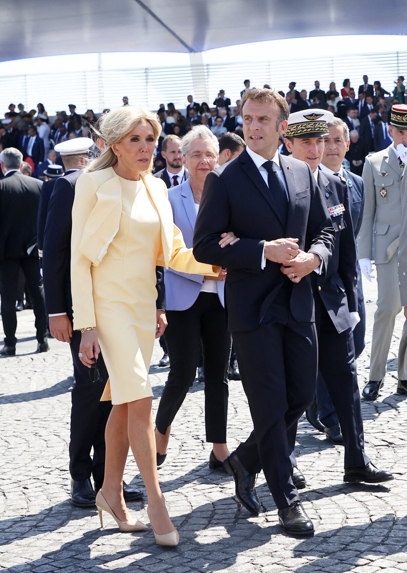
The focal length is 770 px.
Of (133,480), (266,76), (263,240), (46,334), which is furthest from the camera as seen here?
(266,76)

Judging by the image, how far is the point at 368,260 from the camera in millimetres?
6543

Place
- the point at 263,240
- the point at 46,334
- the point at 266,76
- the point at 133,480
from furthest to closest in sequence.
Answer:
the point at 266,76 → the point at 46,334 → the point at 133,480 → the point at 263,240

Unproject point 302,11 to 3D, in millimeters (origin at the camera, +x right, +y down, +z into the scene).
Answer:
(3239, -9033, 25125)

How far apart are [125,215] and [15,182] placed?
6640 mm

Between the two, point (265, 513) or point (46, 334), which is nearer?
point (265, 513)

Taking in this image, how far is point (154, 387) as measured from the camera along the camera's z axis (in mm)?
7191

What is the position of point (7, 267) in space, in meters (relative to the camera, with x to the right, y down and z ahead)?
(-2.53, -0.25, 9.89)

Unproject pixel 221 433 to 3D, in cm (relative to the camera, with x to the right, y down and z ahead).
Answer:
(11, 91, 474)

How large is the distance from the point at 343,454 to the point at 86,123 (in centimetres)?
2206

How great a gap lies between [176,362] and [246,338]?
1011 millimetres

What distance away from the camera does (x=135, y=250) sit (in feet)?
12.4

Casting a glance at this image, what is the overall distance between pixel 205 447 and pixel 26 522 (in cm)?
153

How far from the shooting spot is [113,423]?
384 cm

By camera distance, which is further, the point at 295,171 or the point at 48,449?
the point at 48,449

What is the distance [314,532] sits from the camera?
3656 mm

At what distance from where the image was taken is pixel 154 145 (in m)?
3.93

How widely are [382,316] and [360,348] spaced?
100cm

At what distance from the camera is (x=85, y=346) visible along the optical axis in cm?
368

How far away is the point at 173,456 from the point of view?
5121 millimetres

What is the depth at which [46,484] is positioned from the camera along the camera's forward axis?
4688 millimetres

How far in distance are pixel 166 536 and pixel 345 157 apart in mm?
18950

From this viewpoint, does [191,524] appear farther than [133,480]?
No
